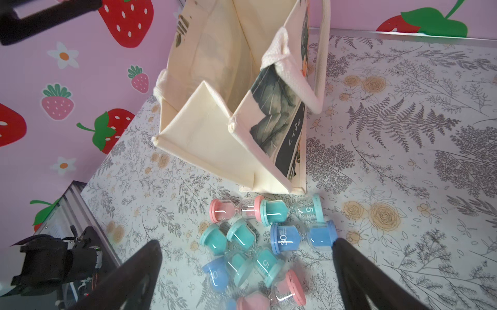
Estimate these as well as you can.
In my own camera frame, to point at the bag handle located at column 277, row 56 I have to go up.
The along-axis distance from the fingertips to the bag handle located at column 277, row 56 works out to 3.7 inches.
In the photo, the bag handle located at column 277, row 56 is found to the right of the gripper.
